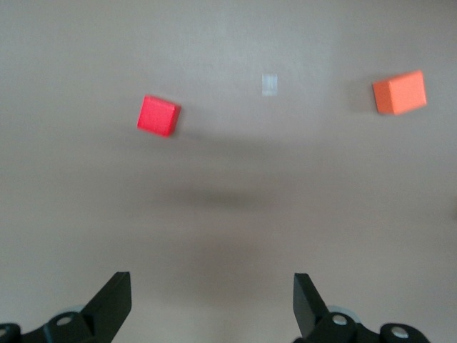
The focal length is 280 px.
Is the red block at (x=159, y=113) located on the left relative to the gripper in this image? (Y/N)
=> Y
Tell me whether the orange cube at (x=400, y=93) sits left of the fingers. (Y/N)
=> N
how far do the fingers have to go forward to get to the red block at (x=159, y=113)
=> about 25.6 centimeters
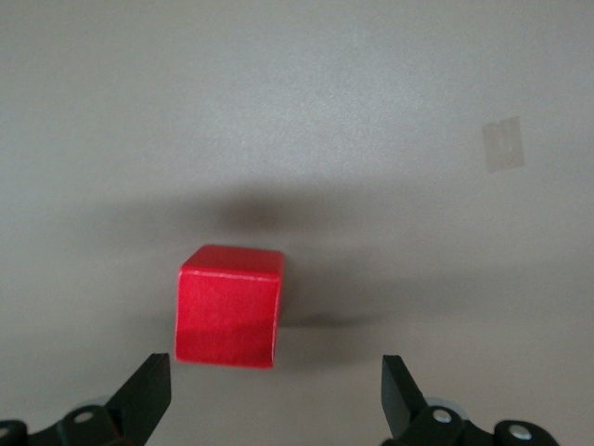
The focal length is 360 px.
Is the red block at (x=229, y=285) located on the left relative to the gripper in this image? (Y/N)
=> Y
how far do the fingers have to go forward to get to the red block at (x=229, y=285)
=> about 1.4 centimeters
